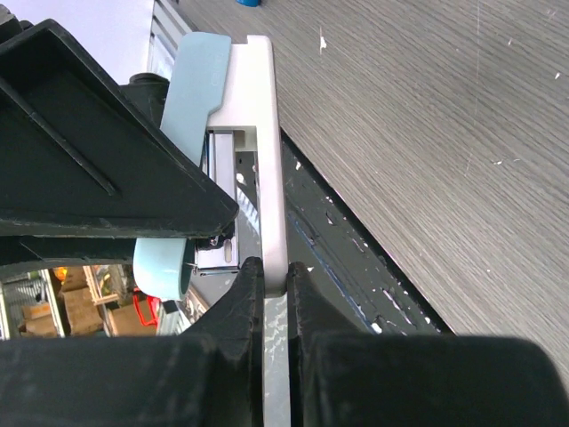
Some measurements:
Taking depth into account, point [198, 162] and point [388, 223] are 228 millimetres apart.
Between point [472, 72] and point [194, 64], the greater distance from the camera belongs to point [472, 72].
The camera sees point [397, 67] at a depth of 290 millimetres.
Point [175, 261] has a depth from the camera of 121 millimetres.
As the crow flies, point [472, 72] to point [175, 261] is 225 millimetres.
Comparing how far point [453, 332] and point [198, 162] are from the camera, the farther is point [453, 332].
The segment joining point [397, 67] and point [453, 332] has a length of 205 millimetres.
